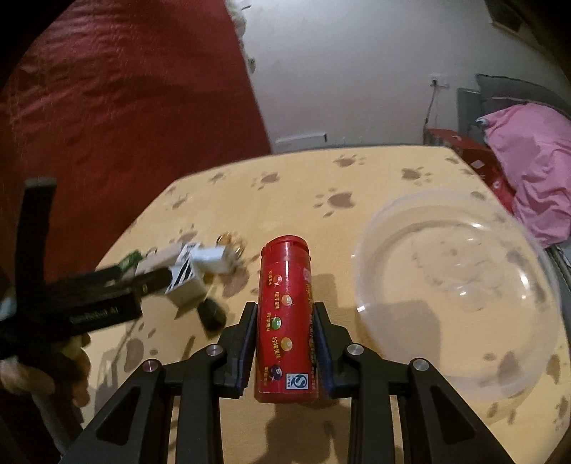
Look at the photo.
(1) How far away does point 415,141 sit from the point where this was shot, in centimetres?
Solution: approximately 129.9 centimetres
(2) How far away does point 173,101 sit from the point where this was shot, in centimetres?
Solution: approximately 60.3 centimetres
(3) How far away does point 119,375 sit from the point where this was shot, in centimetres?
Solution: approximately 16.9 centimetres
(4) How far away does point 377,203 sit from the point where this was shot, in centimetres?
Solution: approximately 27.4 centimetres
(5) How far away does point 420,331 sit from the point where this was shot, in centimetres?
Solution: approximately 14.6 centimetres
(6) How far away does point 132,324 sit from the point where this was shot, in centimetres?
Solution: approximately 22.2 centimetres
